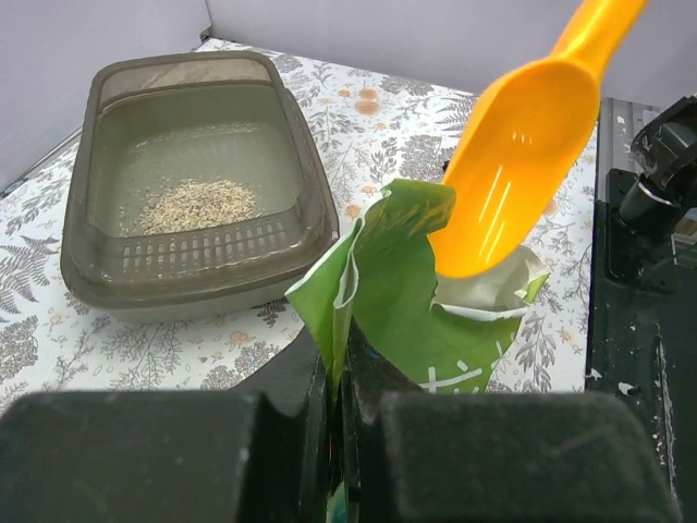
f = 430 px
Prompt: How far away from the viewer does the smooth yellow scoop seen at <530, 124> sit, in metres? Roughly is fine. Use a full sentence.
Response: From where the picture was taken, the smooth yellow scoop seen at <530, 124> is about 0.22 metres away.

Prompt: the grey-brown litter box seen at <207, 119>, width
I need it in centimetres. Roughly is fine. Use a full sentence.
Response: The width across the grey-brown litter box seen at <207, 119> works out to 26 centimetres.

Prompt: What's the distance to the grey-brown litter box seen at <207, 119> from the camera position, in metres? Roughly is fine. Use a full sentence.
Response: From the viewpoint of this photo, the grey-brown litter box seen at <207, 119> is 0.61 metres away.

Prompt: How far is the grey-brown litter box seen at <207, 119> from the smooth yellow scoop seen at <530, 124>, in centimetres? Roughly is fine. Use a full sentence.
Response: The segment joining the grey-brown litter box seen at <207, 119> and the smooth yellow scoop seen at <530, 124> has a length of 51 centimetres.

